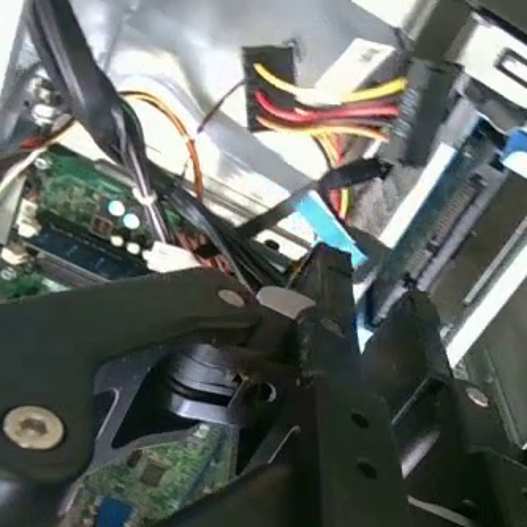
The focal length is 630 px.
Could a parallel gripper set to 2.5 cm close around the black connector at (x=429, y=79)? yes
